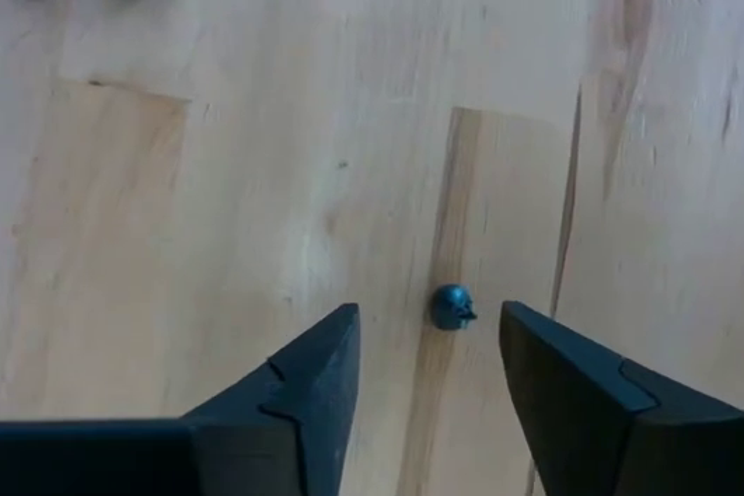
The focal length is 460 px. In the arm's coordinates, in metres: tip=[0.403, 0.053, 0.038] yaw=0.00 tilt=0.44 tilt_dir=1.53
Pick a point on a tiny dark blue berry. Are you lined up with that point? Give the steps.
Tiny dark blue berry: pixel (451, 304)
Going straight down, the gripper lands at: (426, 314)
Gap right in the image ≈ 0.007 m
Gap up in the image ≈ 0.004 m
Image right, in the arm's axes = (cos(yaw), sin(yaw)) = (cos(0.00), sin(0.00)) = (1.000, 0.000)
Image up, in the arm's axes = (-sin(yaw), cos(yaw)) = (0.000, 1.000)
Move = gap right × image right + gap up × image up = 0.007 × (1.000, 0.000) + 0.004 × (0.000, 1.000) = (0.007, 0.004) m
Target = tip + move = (0.403, 0.053) + (0.007, 0.004) = (0.410, 0.057) m
Length of the move = √(0.007² + 0.004²) = 0.008 m
Lined up (within 0.02 m)? 0.008 < 0.02, so yes
